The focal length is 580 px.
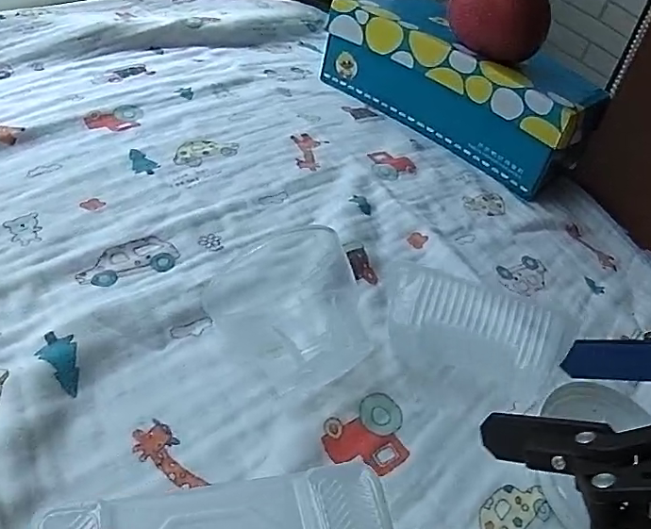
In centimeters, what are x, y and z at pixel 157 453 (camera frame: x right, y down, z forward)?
(-6.3, 7.0, 20.2)

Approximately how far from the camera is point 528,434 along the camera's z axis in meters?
0.192

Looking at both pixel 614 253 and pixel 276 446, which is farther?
pixel 614 253

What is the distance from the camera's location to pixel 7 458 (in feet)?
0.586

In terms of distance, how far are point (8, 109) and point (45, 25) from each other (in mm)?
146

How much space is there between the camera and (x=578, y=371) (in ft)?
0.844

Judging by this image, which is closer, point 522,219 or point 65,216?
point 65,216

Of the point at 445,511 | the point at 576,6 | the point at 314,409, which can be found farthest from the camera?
the point at 576,6

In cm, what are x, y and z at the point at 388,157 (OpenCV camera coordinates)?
(4.9, -8.3, 43.7)

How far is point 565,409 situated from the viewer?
275 millimetres

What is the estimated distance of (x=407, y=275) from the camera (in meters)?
0.327

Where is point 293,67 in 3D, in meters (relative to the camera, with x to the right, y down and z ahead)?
(-0.024, -0.194, 0.545)

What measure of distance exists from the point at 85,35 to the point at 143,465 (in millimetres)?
433

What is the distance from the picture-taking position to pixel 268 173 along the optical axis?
373 millimetres

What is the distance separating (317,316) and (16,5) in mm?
477

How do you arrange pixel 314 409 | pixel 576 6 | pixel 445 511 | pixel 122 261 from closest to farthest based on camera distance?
pixel 445 511
pixel 314 409
pixel 122 261
pixel 576 6

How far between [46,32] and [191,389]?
41.1 centimetres

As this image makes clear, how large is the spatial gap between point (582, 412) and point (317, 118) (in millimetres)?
296

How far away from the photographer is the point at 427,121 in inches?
18.96

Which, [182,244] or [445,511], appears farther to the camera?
[182,244]

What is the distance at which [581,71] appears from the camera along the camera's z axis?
1.051m

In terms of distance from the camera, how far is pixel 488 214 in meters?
0.414

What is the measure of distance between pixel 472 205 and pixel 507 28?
15.1cm
